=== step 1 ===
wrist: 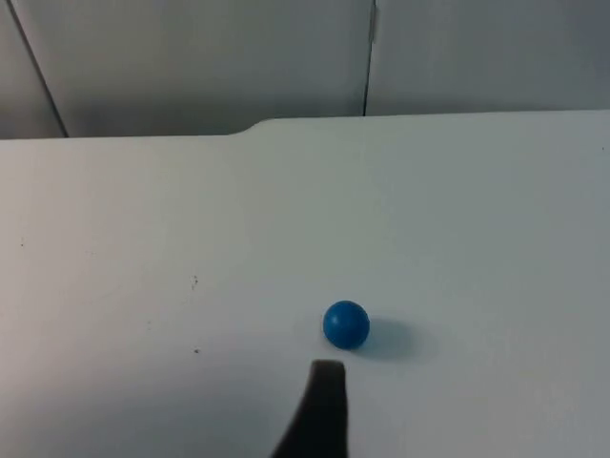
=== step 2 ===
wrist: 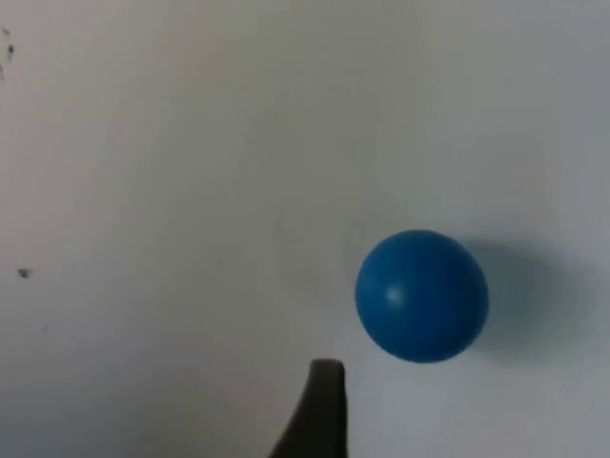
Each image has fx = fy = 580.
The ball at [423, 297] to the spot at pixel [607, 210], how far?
9.1 cm.

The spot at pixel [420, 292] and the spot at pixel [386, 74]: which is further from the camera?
The spot at pixel [386, 74].

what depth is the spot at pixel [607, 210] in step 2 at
21.6 cm.

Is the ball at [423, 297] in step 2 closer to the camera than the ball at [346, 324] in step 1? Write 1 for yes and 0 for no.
1

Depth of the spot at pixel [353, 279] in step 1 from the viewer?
58.6 cm.

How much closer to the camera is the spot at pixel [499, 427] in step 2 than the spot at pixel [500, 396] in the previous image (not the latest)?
28.3 cm.

